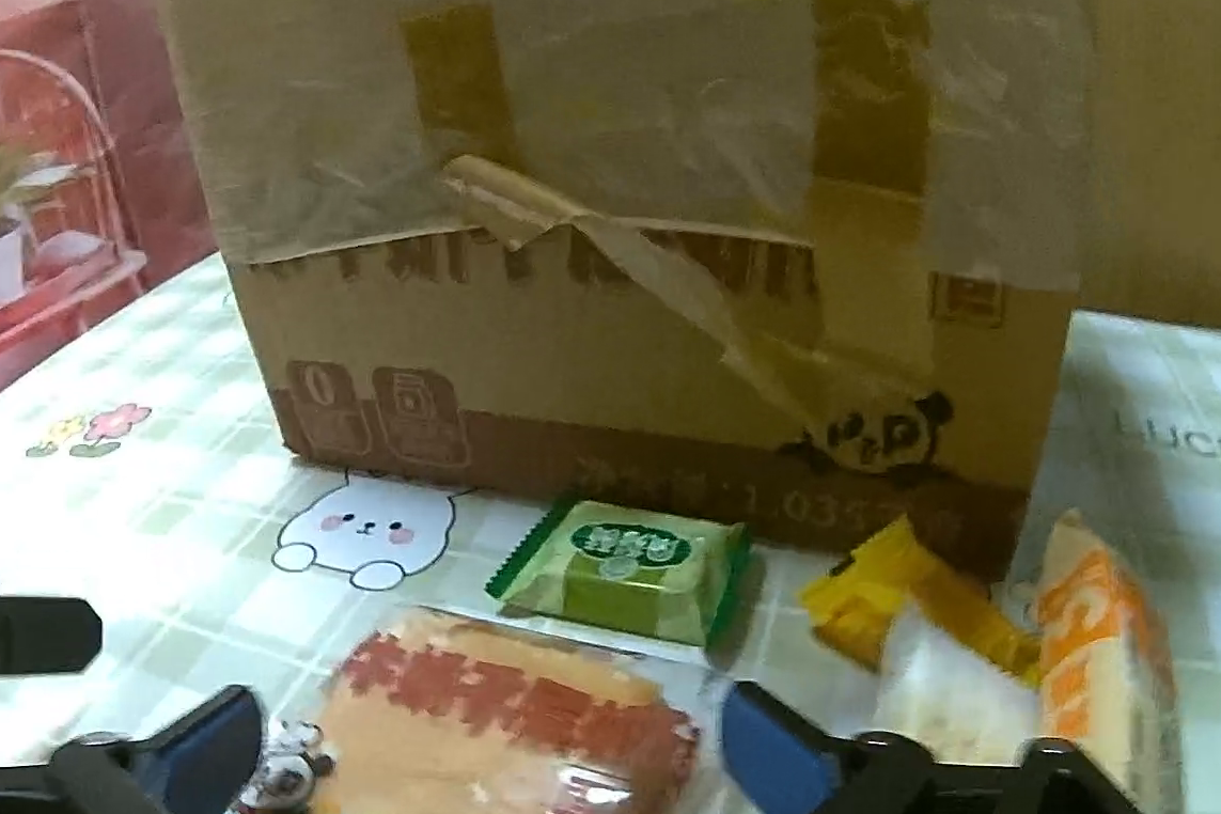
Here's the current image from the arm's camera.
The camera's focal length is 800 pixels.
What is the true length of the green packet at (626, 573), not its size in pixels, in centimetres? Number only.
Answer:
7.1
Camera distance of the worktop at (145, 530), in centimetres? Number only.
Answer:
31.6
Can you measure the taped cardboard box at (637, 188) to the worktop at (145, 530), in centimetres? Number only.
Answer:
24.1
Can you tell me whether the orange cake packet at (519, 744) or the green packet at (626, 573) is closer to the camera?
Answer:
orange cake packet
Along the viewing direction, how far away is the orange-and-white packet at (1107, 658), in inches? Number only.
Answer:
5.4
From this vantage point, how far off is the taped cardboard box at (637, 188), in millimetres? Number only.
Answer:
199
